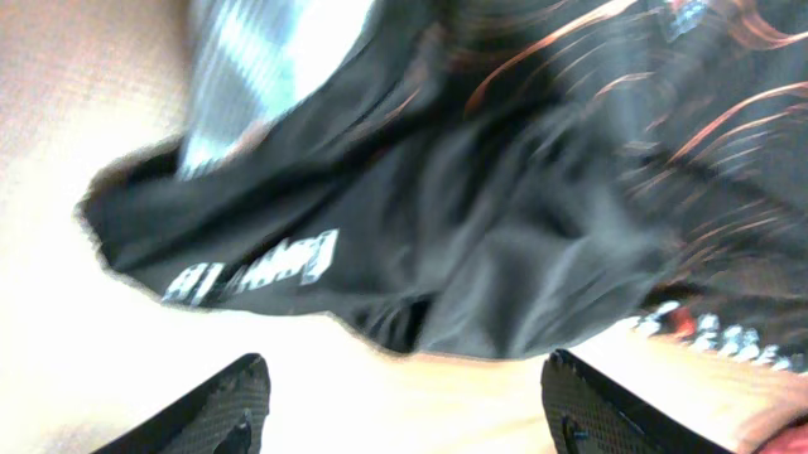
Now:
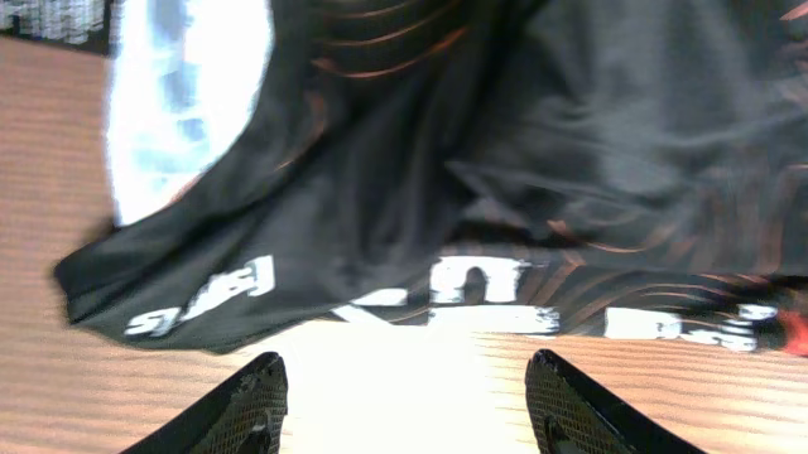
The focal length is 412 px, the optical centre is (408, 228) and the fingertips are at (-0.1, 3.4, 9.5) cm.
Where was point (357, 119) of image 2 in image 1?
[449, 112]
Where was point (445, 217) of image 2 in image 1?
[507, 226]
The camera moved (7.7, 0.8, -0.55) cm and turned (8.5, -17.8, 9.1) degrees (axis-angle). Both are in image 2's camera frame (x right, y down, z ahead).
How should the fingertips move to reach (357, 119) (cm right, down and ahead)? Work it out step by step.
In image 1: (449, 112)
Lens distortion: small
Without the rotation = (449, 112) rotated by (-8.5, 17.8, -9.1) degrees = (567, 154)
Parallax in x = 567 - 357 = 210 px
Pixels from centre = 567 - 408 = 159 px
Depth = (focal length · move right - pixels from centre · move ahead) / parallax = (412 · 7.7 - 159 · (-0.55)) / 210 = (3172.4 - (-87.45)) / 210 = 3259.85 / 210 = 15.5 cm
Right of the camera = (x - centre x) · depth / focal length = (357 - 408) · 15.5 / 412 = -1.9 cm
Down from the camera = (y - centre y) · depth / focal length = (119 - 228) · 15.5 / 412 = -4.1 cm
From the fingertips = (right, down, depth) - fingertips = (-1.9, -4.1, 15.5) - (-0.1, 3.4, 9.5) = (-1.8, -7.5, 6.0) cm
Would the fingertips close on that exact spot? no
